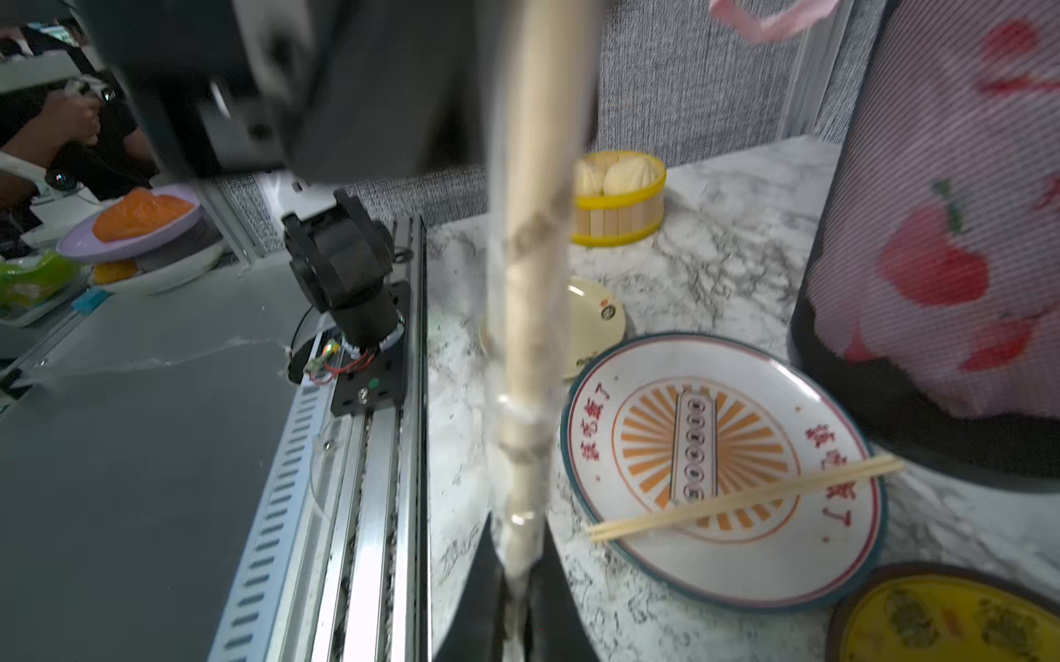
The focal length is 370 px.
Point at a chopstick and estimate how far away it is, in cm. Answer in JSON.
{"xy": [863, 470], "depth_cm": 23.0}
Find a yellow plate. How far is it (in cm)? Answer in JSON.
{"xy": [929, 612], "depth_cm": 19.2}
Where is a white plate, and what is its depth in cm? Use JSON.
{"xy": [185, 270], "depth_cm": 60.0}
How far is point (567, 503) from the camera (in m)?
0.27
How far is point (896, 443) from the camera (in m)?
0.25
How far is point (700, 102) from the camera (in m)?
0.68
